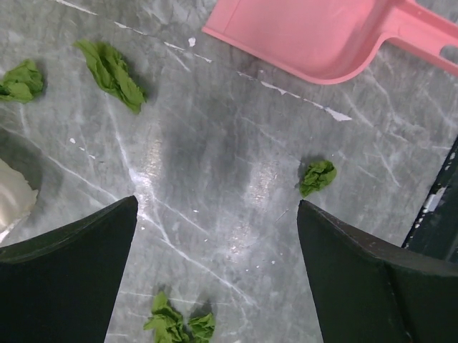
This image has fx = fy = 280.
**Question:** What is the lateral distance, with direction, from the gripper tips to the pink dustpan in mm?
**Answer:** right by 84 mm

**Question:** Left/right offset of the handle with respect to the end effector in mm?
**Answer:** right by 147 mm

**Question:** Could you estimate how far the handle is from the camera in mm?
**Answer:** 208 mm

